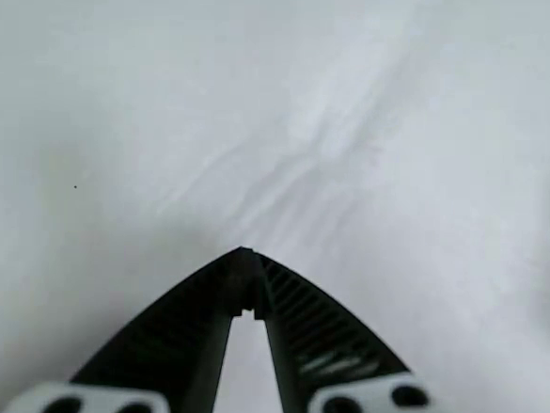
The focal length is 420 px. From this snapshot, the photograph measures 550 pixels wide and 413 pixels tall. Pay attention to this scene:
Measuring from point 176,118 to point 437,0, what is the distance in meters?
0.203

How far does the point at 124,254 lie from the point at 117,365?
0.097m

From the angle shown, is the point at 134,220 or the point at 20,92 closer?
the point at 134,220

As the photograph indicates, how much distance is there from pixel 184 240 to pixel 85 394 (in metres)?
0.109

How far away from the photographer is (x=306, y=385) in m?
0.082

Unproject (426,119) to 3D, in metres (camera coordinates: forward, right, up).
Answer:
(0.233, 0.083, 0.048)

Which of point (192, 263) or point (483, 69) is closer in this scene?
point (192, 263)

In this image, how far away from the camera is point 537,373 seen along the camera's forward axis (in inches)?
6.56

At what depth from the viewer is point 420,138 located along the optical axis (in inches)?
8.83

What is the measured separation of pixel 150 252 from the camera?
17.9 cm

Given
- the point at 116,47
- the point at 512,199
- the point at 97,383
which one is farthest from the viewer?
the point at 116,47

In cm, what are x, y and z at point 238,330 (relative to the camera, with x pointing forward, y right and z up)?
(16.5, -1.4, -4.8)

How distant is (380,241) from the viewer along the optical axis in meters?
0.191

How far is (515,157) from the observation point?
22.4cm

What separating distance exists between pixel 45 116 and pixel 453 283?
207 millimetres

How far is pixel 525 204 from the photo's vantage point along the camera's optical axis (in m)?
0.208

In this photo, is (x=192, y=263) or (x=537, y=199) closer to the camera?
(x=192, y=263)

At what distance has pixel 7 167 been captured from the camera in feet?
0.635

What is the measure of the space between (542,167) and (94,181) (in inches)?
8.81

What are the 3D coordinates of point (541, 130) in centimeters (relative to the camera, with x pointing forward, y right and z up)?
(23.6, 14.8, 4.2)

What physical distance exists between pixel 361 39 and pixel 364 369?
227 mm

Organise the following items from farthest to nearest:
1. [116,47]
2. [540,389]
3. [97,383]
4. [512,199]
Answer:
1. [116,47]
2. [512,199]
3. [540,389]
4. [97,383]

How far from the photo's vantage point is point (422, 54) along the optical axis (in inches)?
10.26
